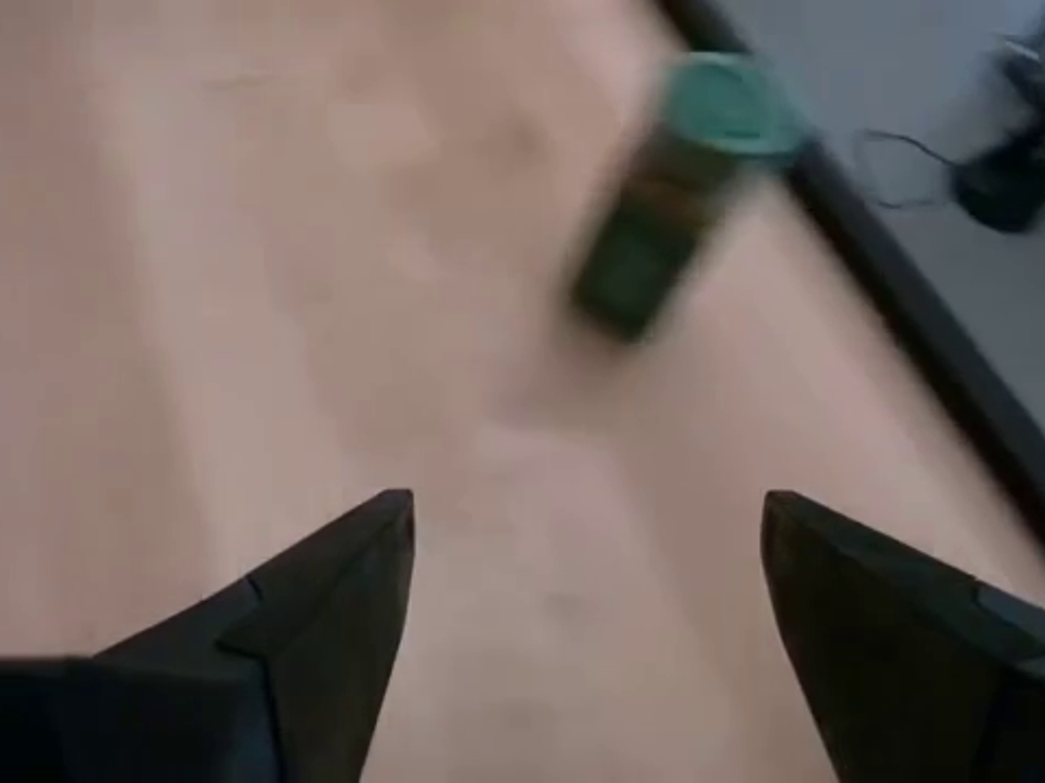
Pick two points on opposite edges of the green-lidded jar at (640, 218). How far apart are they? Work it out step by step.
Actual size ≈ 10.7 cm
Opposite edges: (572, 299), (766, 73)
Size in the image = √((766 - 572)² + (299 - 73)²) = 298 px
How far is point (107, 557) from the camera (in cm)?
21.7
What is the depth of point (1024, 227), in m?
1.745
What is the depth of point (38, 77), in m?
0.297
